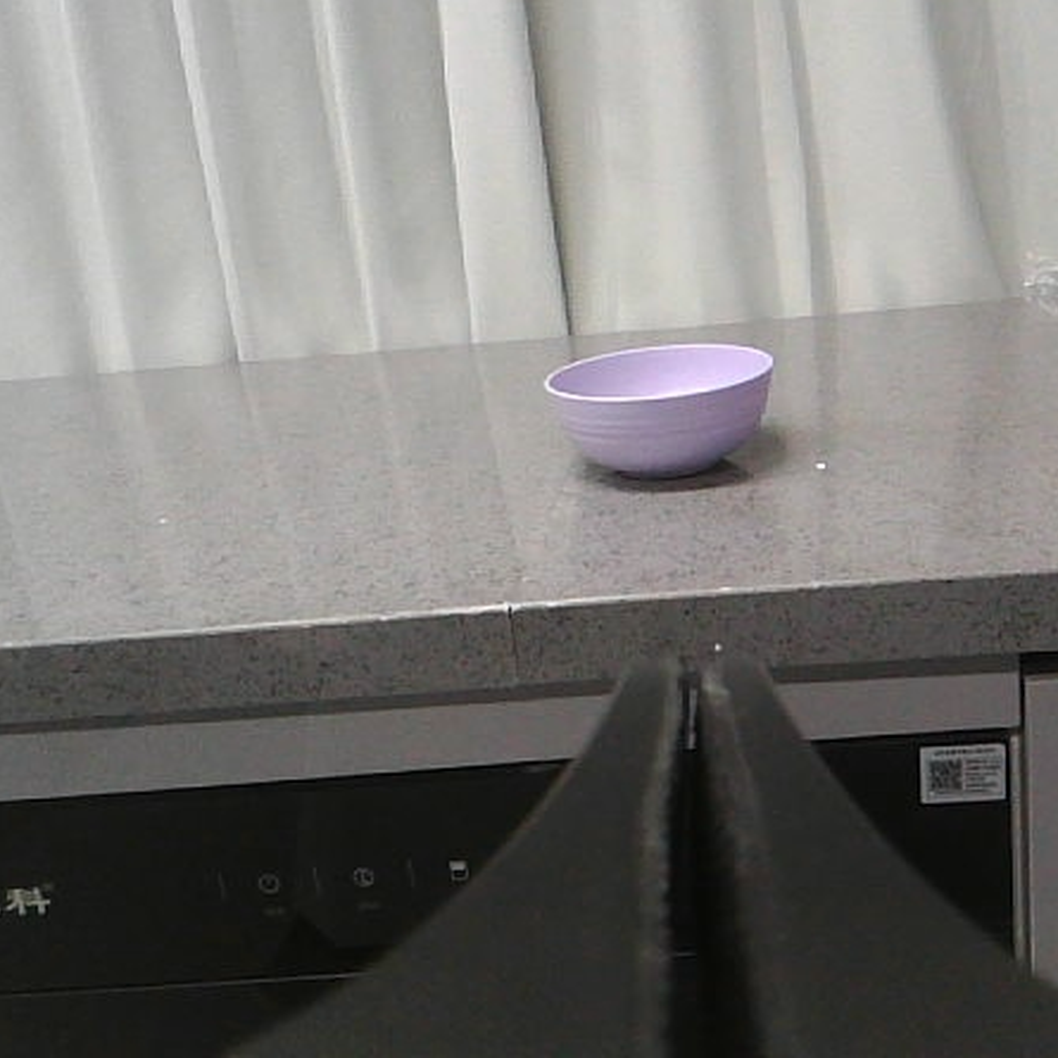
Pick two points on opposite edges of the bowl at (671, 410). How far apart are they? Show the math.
True span ~ 11.3 cm
Endpoints: (559, 417), (763, 406)
Span in pixels = sqrt((763 - 559)**2 + (417 - 406)**2) = 204 px
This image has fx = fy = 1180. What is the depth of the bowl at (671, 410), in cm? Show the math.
Depth = focal length * true span / span in pixels = 1180 * 11.3 / 204 = 65.4 cm
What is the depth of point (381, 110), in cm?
108.6
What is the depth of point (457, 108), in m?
1.079
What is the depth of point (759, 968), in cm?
6.8
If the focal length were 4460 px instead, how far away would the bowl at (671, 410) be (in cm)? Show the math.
Depth = focal length * true span / span in pixels = 4460 * 11.3 / 204 = 247.0 cm
